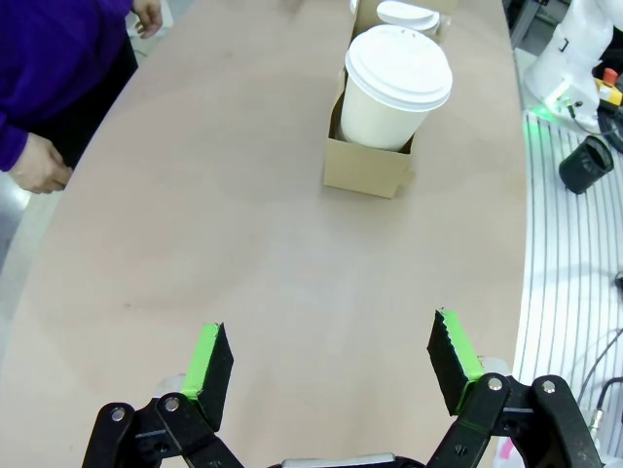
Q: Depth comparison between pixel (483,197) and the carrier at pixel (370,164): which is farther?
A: Pixel (483,197).
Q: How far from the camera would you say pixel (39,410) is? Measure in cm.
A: 30.2cm.
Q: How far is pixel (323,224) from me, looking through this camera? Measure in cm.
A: 39.1cm.
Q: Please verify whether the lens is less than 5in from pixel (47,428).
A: No.
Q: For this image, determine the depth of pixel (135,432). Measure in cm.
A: 8.4cm.
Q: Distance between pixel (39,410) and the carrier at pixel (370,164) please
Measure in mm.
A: 489mm.
